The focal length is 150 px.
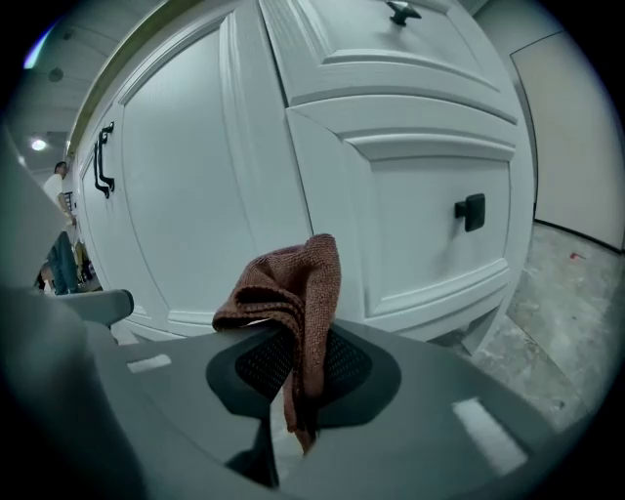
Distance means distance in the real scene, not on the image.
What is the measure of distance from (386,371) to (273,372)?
0.219 feet

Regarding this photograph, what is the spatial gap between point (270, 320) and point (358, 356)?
5.6cm

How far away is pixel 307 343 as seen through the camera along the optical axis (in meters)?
0.083

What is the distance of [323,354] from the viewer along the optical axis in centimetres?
8.3

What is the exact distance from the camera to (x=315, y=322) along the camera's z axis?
0.082 m

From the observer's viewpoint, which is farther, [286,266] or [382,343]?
[286,266]

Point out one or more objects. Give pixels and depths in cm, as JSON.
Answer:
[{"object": "reddish-brown cloth", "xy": [289, 287], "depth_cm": 9.7}]

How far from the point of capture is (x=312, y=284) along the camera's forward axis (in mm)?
86

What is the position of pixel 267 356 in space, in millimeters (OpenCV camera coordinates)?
(-25, 63, 69)

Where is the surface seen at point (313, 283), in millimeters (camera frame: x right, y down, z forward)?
(1, 23, 86)

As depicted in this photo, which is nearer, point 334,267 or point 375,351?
point 375,351

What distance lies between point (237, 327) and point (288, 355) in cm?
4.2

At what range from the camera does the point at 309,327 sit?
0.083 meters

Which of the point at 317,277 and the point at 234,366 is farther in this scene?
the point at 317,277

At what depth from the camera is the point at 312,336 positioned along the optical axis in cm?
8.1

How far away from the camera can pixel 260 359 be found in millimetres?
64

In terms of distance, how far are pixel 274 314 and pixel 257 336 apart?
0.67 inches

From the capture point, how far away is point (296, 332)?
0.281 ft
